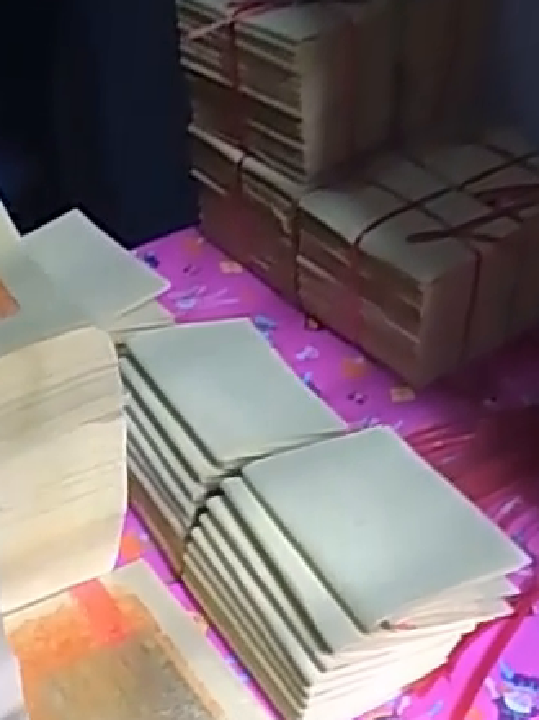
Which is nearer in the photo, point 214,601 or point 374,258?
point 214,601

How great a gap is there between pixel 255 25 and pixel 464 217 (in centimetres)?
23.2

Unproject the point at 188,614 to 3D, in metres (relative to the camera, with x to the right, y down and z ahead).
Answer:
(-0.056, 0.178, 0.730)

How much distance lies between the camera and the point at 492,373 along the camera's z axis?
939 millimetres

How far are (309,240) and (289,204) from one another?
0.035 m

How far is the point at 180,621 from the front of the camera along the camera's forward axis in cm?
72.6

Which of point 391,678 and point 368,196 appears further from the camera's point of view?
point 368,196

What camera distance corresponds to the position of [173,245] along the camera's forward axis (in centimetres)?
109.4

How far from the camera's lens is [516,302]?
942 mm

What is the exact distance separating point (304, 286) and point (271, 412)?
0.161m

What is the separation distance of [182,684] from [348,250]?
0.395 metres

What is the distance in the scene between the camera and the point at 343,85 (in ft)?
3.171

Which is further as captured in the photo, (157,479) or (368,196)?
(368,196)

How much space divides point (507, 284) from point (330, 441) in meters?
0.268

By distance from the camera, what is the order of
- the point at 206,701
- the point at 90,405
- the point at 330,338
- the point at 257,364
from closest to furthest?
the point at 90,405, the point at 206,701, the point at 257,364, the point at 330,338

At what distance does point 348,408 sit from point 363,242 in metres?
0.139

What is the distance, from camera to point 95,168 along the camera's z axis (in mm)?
1530

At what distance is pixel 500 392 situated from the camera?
925 millimetres

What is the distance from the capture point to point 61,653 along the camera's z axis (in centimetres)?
69.9

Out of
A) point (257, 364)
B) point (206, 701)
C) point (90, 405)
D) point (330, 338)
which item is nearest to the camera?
point (90, 405)

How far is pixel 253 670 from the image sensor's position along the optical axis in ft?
2.276

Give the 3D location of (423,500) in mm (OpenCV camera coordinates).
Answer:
(101, 91, 690)

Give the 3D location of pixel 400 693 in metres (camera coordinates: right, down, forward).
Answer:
(0.086, 0.218, 0.681)
